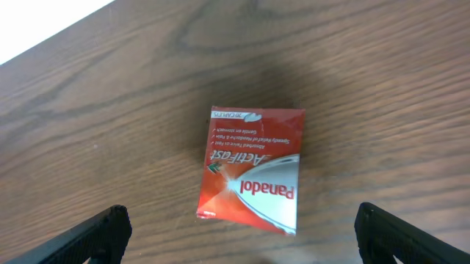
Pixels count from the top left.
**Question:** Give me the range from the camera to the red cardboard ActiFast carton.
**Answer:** About 6.6 inches

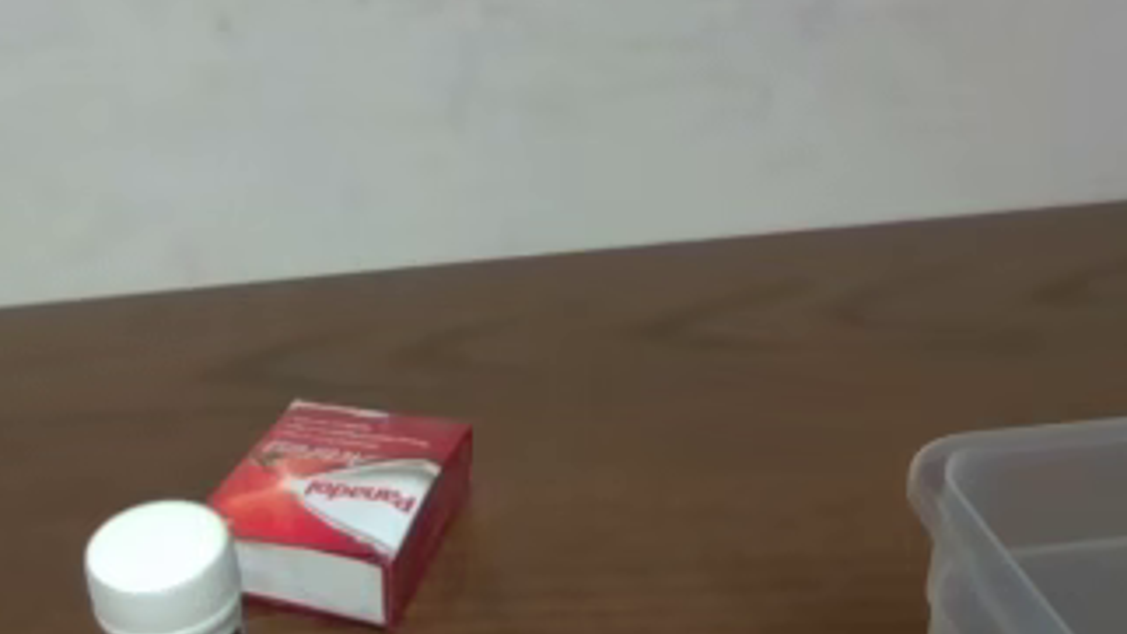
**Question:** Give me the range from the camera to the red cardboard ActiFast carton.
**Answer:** About 14.8 inches

